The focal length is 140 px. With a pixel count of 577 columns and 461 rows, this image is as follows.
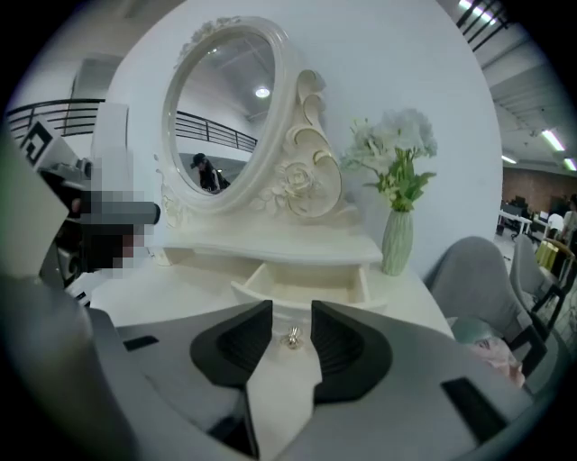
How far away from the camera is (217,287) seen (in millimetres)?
272

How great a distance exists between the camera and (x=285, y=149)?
0.813ft

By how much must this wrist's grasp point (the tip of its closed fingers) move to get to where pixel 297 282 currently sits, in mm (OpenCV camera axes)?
(21, 36, 122)

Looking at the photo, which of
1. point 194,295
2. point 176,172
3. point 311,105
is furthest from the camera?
point 176,172

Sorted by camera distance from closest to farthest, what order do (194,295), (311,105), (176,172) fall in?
(311,105) < (194,295) < (176,172)

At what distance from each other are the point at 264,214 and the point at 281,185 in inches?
3.37

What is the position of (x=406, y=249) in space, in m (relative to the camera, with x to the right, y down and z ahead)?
(0.205, 0.032, 0.196)

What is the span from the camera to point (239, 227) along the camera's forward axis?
349 mm

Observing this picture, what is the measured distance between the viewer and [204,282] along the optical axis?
291mm

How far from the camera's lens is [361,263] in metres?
0.15

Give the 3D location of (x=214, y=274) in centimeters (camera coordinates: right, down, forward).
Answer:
(-19.7, 11.1, 31.9)

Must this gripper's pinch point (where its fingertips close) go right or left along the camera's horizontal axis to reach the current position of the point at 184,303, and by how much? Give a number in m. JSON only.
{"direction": "left", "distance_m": 0.216}

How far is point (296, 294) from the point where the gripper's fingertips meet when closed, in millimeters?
127

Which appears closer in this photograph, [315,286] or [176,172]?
[315,286]

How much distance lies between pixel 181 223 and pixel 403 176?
2.112 feet

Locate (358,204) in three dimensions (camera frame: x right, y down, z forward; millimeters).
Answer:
(133, -52, 246)

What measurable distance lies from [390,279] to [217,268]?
0.41 meters

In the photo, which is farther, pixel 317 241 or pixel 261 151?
pixel 261 151

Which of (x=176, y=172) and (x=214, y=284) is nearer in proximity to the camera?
(x=214, y=284)

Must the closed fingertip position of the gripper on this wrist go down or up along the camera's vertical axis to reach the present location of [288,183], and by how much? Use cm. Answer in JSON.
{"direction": "up", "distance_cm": 15.1}

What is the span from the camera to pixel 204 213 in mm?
383

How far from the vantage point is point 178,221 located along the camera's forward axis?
44.2 cm

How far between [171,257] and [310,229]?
1.530 feet

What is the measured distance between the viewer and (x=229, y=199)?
32.8cm

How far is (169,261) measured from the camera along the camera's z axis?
371 millimetres

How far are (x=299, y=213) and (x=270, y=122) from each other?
0.662 ft

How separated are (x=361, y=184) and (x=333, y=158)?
7.1 cm
